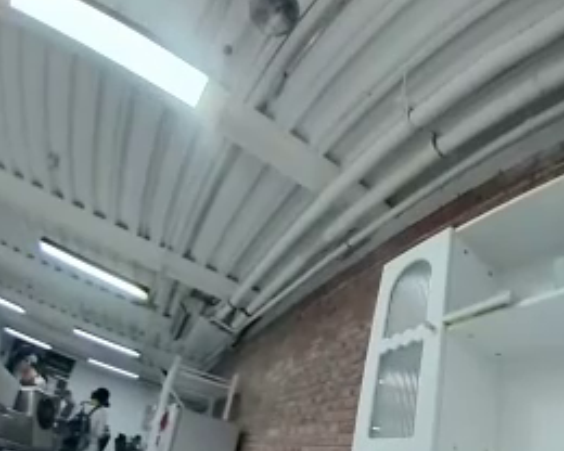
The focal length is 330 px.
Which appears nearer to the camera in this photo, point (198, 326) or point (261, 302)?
point (261, 302)

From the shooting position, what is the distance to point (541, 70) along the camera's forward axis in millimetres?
997

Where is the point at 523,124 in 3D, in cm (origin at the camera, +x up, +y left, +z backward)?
(48.1, -88.7, -112.3)

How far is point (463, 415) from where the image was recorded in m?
0.553

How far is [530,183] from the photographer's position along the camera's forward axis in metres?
1.103

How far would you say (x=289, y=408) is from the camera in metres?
1.932

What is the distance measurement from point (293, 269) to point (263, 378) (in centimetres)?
97.3

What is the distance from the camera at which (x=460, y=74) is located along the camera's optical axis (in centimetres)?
112.9

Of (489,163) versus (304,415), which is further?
(304,415)

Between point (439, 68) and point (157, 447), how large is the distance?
3.176 m

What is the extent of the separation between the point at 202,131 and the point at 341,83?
0.991 m

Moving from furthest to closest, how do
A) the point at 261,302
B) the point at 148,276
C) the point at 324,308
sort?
the point at 148,276
the point at 261,302
the point at 324,308

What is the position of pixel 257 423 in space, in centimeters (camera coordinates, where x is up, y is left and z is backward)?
(-142.8, 29.2, -231.1)

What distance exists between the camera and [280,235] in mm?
2798

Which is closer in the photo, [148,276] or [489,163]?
[489,163]

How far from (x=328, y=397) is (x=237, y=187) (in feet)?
5.344

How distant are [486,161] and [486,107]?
283mm

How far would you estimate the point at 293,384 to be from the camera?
2.032 m

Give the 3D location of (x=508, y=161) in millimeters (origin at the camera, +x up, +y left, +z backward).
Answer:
(358, -949, -1286)

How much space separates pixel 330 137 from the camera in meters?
1.983

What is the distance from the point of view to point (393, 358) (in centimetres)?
76.3

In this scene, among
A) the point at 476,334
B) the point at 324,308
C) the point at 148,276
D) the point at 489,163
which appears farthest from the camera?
the point at 148,276

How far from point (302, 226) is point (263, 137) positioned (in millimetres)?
538
